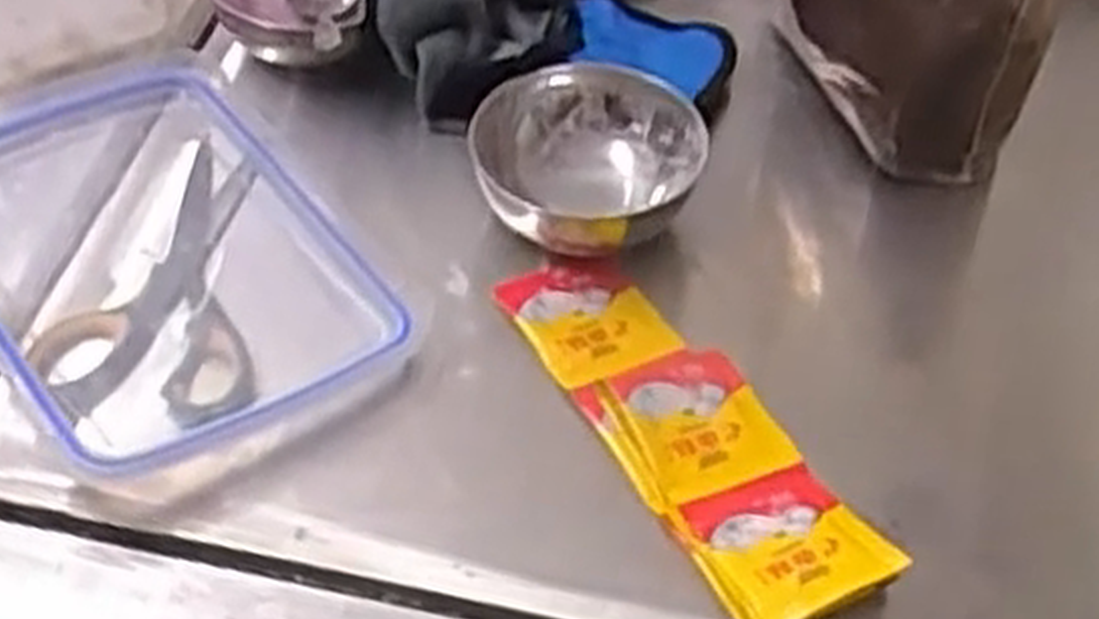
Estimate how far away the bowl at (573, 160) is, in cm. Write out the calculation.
Endpoints: (468, 155), (709, 155)
Physical size ≈ 11.8 cm
Apparent size = 709 − 468 = 241 px
Focal length ≈ 1460 px
Depth = focal length × physical size / apparent size = 1460 × 11.8 / 241 = 71.5 cm
